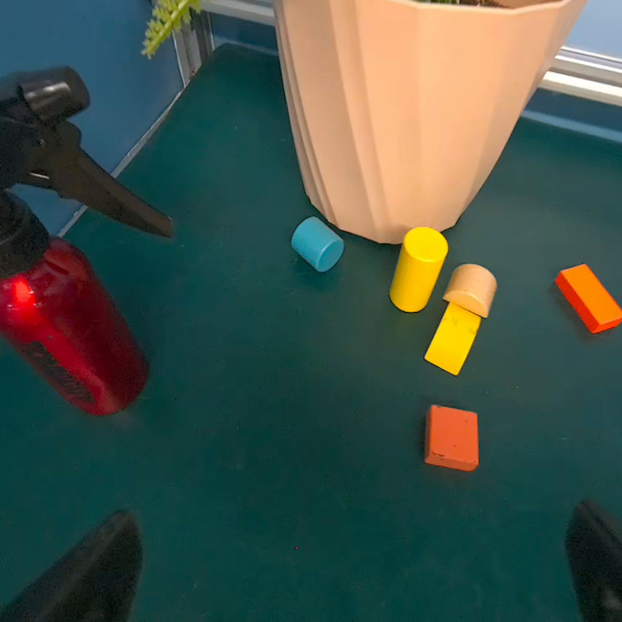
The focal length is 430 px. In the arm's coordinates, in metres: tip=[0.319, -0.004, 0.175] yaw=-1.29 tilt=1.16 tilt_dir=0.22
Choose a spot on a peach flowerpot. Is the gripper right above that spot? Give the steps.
Peach flowerpot: at (413, 81)
Spot straight below the gripper: (314, 591)
Gap right in the picture ≈ 0.035 m
Gap up in the picture ≈ 0.196 m
Picture right, in the arm's axes = (cos(yaw), sin(yaw)) = (cos(-1.29), sin(-1.29)) = (0.277, -0.961)
Picture up, in the arm's axes = (-sin(yaw), cos(yaw)) = (0.961, 0.277)
Move = gap right × picture right + gap up × picture up = 0.035 × (0.277, -0.961) + 0.196 × (0.961, 0.277) = (0.198, 0.021) m
New position = tip + move = (0.319, -0.004) + (0.198, 0.021) = (0.517, 0.017) m
Length of the move = √(0.198² + 0.021²) = 0.199 m
Lined up (within 0.02 m)? 0.199 ≥ 0.02, so no
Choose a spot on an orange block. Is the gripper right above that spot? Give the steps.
Orange block: at (599, 312)
Spot straight below the gripper: (314, 591)
Gap right in the picture ≈ 0.201 m
Gap up in the picture ≈ 0.156 m
Picture right, in the arm's axes = (cos(yaw), sin(yaw)) = (cos(-1.29), sin(-1.29)) = (0.277, -0.961)
Picture up, in the arm's axes = (-sin(yaw), cos(yaw)) = (0.961, 0.277)
Move = gap right × picture right + gap up × picture up = 0.201 × (0.277, -0.961) + 0.156 × (0.961, 0.277) = (0.206, -0.150) m
New position = tip + move = (0.319, -0.004) + (0.206, -0.150) = (0.525, -0.154) m
Length of the move = √(0.206² + (-0.150)²) = 0.255 m
Lined up (within 0.02 m)? 0.255 ≥ 0.02, so no
